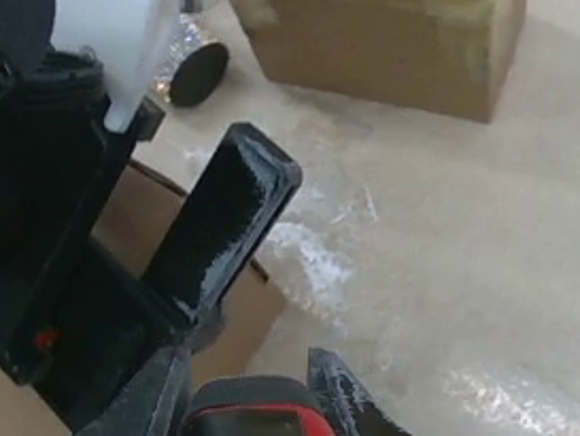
Prompt: Who's farther from the camera here, the point at 32,224 or the point at 353,351?
A) the point at 353,351 B) the point at 32,224
Response: A) the point at 353,351

Prompt: Compute the depth of the point at 194,101 in camera coordinates.
A) 47.7 inches B) 27.8 inches C) 81.6 inches D) 16.3 inches
Response: D) 16.3 inches

Prompt: Taking depth into account, what's the distance between the point at 353,351 and the point at 366,198?
A) 2.8 inches B) 5.4 inches
Response: A) 2.8 inches

Prompt: The point at 309,24 — depth?
A) 8.2 inches B) 13.8 inches C) 23.1 inches
Response: B) 13.8 inches

Prompt: Need depth of the point at 258,45 from the camera.
A) 32.3 inches B) 15.0 inches
Response: B) 15.0 inches

